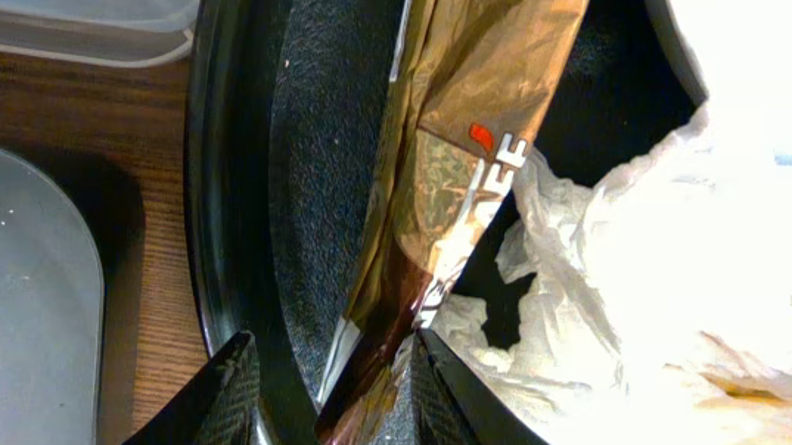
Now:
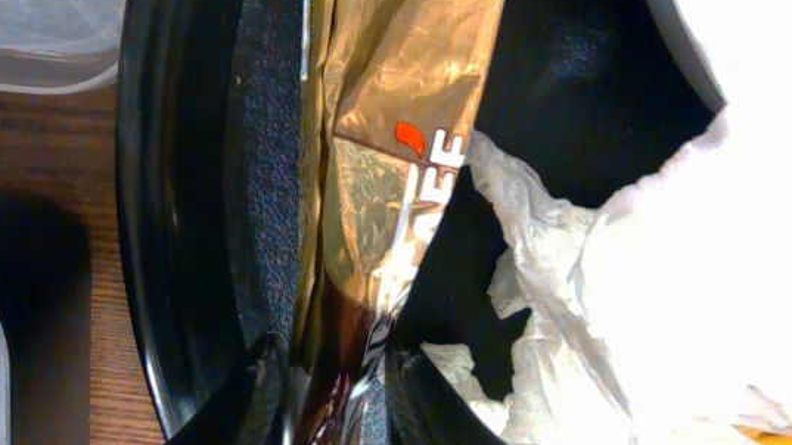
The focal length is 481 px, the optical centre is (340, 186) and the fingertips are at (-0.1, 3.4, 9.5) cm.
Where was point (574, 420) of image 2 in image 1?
[570, 358]
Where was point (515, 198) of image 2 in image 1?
[526, 175]
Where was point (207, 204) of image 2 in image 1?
[254, 171]
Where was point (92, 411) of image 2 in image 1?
[138, 355]
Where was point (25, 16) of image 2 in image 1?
out of view
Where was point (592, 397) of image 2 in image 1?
[586, 339]
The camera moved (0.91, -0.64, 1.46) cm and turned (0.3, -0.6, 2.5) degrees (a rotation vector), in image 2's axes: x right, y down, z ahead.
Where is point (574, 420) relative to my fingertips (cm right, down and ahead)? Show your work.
In image 1: (570, 358)
Lens distortion: small
With the camera's turn undone = (570, 358) rotated by (-0.3, 0.6, -2.5) degrees = (584, 351)
Shift in y = 351 - 420 = -69 px
Pixels from centre = 351 - 186 = 165 px
Depth = (focal length × move down - pixels from centre × move ahead) / shift = (481 × (-0.64) - 165 × 1.46) / (-69) = (-307.84 - 240.9) / (-69) = -548.74 / (-69) = 8.0 cm
Right of the camera = (x - centre x) × depth / focal length = (574 - 340) × 8.0 / 481 = 3.9 cm
Down from the camera = (y - centre y) × depth / focal length = (420 - 186) × 8.0 / 481 = 3.9 cm
Offset = (right, down, depth) - fingertips = (3.9, 3.9, 8.0) - (-0.1, 3.4, 9.5) = (4.0, 0.5, -1.5) cm
Between the fingers? maybe
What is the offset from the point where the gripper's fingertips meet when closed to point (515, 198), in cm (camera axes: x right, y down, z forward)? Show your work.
In image 1: (526, 175)
Lens distortion: small
With the camera's turn undone = (526, 175) rotated by (-0.3, 0.6, -2.5) degrees = (531, 169)
Shift in y = 169 - 198 = -29 px
Pixels from centre = 169 - 186 = -17 px
Depth = (focal length × move down - pixels from centre × move ahead) / shift = (481 × (-0.64) - (-17) × 1.46) / (-29) = (-307.84 - (-24.82)) / (-29) = -283.02 / (-29) = 9.8 cm
Right of the camera = (x - centre x) × depth / focal length = (515 - 340) × 9.8 / 481 = 3.6 cm
Down from the camera = (y - centre y) × depth / focal length = (198 - 186) × 9.8 / 481 = 0.2 cm
Offset = (right, down, depth) - fingertips = (3.6, 0.2, 9.8) - (-0.1, 3.4, 9.5) = (3.7, -3.2, 0.3) cm
Between the fingers? no
